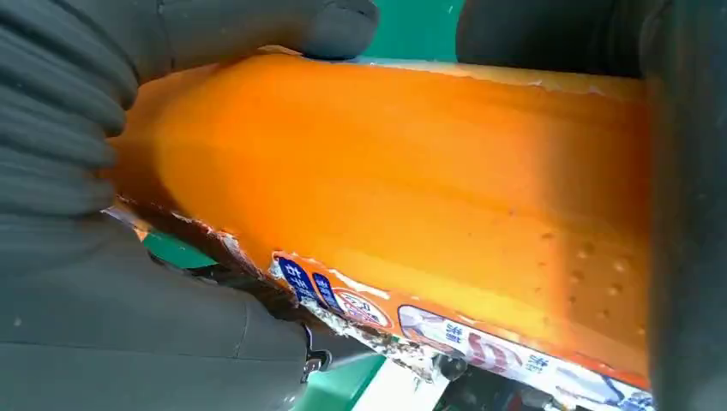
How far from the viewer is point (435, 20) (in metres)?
0.389

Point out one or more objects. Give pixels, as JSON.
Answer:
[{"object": "bottle", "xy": [412, 197]}]

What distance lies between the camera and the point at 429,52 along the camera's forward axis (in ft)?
1.317
